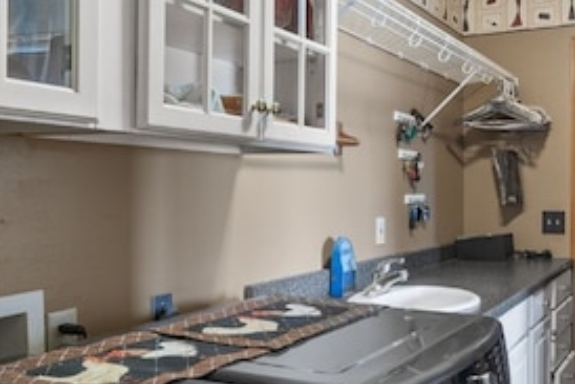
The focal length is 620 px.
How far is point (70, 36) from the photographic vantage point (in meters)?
1.11

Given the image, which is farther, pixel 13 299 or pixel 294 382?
pixel 13 299

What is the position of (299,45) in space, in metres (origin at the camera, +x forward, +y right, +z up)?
(1.58, 0.04, 0.37)

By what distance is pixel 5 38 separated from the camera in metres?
1.01

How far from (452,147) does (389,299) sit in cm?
141

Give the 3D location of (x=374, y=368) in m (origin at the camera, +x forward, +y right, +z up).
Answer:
(1.04, 0.15, -0.30)

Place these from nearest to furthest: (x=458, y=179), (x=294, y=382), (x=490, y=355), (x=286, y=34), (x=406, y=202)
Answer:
(x=294, y=382), (x=490, y=355), (x=286, y=34), (x=406, y=202), (x=458, y=179)

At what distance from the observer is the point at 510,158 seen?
3.20 m

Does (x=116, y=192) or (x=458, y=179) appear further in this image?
(x=458, y=179)

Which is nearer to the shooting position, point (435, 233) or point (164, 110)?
point (164, 110)

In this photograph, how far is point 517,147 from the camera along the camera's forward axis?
3272mm

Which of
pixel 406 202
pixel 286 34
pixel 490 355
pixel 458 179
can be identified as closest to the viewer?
pixel 490 355

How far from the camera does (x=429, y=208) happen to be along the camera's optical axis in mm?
3008

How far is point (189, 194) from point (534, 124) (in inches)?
79.6

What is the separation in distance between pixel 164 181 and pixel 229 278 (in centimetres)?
37

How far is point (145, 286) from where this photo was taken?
1618mm

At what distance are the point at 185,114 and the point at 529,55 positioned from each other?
2.58m

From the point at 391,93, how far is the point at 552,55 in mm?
1116

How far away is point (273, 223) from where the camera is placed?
2.04 metres

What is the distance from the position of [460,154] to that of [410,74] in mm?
769

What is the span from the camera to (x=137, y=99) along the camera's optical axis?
120 centimetres

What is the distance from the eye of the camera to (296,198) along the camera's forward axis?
214 centimetres

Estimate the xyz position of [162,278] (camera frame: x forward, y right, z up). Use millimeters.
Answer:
(1665, -303, -221)
